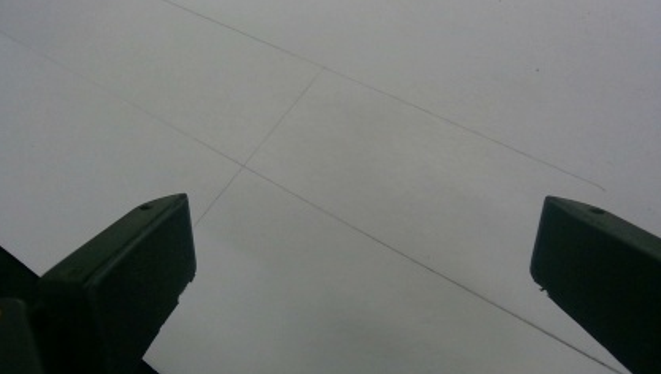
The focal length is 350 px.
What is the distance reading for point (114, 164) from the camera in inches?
8.34

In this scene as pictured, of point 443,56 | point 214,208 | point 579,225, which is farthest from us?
point 443,56

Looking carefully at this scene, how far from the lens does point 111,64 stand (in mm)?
249

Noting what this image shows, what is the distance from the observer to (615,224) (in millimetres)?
75

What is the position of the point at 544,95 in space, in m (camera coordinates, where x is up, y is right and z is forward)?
(0.061, 0.142, 0.228)

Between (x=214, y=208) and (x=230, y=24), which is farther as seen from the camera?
(x=230, y=24)

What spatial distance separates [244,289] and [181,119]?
0.12m

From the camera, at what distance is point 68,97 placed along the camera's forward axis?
0.774 ft

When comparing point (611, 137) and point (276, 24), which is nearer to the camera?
point (611, 137)

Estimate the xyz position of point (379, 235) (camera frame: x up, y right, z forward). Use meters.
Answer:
(-0.026, 0.027, 0.188)

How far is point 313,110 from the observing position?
0.23m

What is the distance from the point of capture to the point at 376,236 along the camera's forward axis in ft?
0.62

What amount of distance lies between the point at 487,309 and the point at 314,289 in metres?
0.09

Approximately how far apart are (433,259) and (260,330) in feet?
0.31

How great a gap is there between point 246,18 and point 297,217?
17.3 cm

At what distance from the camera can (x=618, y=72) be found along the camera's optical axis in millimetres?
236

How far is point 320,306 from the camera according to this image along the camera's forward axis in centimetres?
17.3

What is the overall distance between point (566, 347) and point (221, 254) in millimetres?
178

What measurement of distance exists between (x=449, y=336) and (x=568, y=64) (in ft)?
0.68

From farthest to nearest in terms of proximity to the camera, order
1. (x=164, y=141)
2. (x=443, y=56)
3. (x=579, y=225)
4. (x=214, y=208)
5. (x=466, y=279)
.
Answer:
1. (x=443, y=56)
2. (x=164, y=141)
3. (x=214, y=208)
4. (x=466, y=279)
5. (x=579, y=225)

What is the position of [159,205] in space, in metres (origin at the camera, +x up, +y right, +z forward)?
(-0.004, -0.041, 0.083)

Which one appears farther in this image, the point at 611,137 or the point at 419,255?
the point at 611,137

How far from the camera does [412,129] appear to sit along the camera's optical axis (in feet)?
0.71
